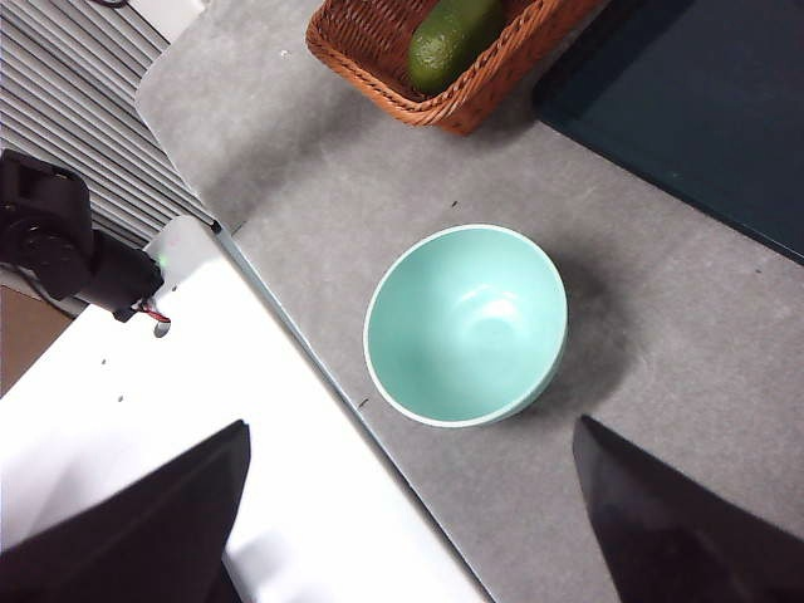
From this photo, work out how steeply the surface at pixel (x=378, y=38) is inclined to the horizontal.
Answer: 57 deg
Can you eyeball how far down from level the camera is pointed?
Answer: 54 deg
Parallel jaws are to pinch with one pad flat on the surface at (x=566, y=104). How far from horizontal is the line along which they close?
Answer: 88 deg
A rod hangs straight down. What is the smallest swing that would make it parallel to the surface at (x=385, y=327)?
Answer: 19 deg
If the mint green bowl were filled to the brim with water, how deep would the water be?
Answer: 2.1 inches
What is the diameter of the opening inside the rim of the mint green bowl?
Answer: 4.4 inches
